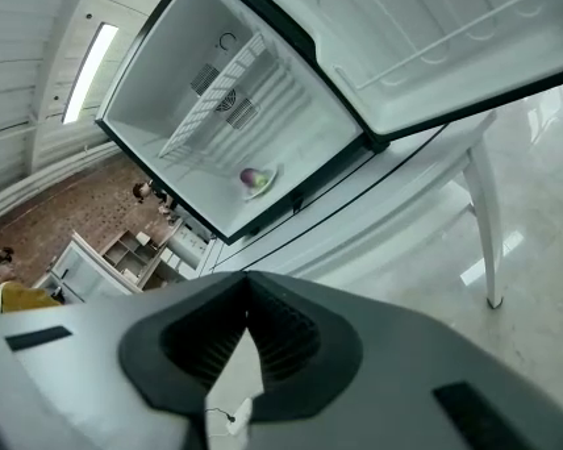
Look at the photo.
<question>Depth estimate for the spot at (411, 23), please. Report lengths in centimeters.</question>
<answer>12.8 centimeters.</answer>
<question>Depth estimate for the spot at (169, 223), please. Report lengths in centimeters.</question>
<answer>305.5 centimeters.</answer>
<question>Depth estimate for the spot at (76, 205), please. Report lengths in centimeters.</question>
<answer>202.3 centimeters.</answer>
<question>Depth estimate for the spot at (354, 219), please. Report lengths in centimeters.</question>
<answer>30.9 centimeters.</answer>
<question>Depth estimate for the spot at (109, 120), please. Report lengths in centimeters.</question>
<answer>31.3 centimeters.</answer>
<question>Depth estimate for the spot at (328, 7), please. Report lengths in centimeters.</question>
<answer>14.9 centimeters.</answer>
